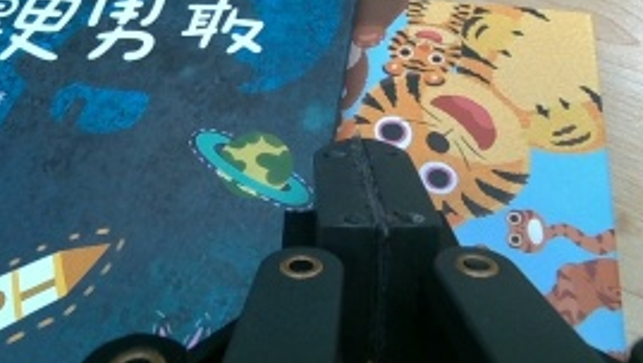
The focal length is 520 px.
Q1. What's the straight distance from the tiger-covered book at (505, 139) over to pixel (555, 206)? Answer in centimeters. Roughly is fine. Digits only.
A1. 2

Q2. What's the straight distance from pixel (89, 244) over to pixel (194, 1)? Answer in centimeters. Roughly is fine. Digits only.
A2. 7

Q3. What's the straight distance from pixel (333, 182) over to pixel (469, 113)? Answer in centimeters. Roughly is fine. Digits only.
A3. 6

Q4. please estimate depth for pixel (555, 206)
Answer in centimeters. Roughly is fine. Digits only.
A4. 11

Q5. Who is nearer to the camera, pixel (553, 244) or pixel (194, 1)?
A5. pixel (553, 244)

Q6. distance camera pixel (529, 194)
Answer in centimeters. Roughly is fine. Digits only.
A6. 12

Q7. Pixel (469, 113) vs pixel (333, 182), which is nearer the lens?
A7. pixel (333, 182)

